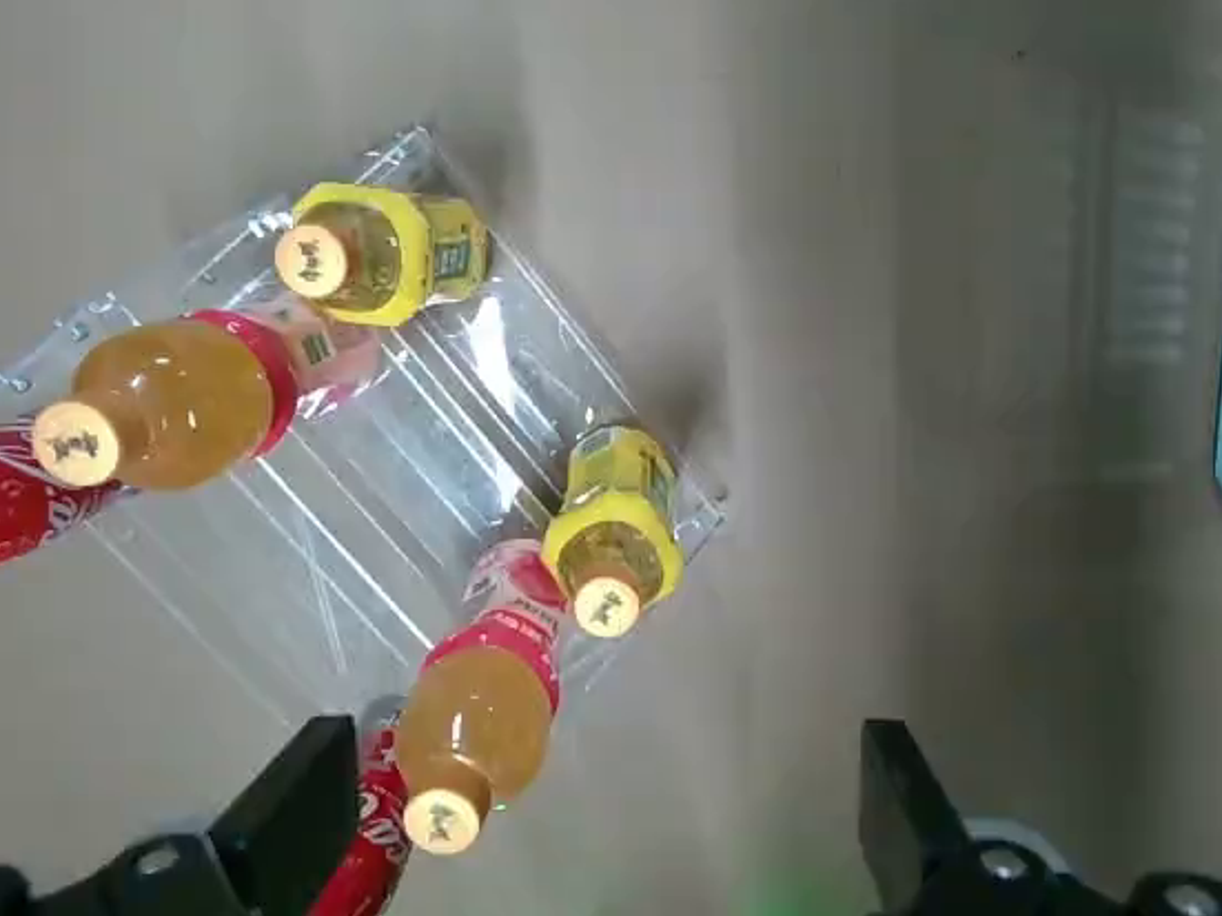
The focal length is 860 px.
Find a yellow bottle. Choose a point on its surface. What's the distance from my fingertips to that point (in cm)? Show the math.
Where the fingertips would meet: pixel (614, 733), depth: about 15.6 cm
Yellow bottle: pixel (373, 253), depth: about 35.8 cm
Forward = object depth - fingertip depth = 35.8 - 15.6 = 20.2 cm
Right of the fingertips: about -11.1 cm
Down from the fingertips: about -13.4 cm
Straight-line distance = sqrt(forward^2 + right^2 + down^2) = sqrt(20.2^2 + (-11.1)^2 + (-13.4)^2) = 26.7 cm
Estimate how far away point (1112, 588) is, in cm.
60.8
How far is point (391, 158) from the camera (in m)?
0.522
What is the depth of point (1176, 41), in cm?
51.4
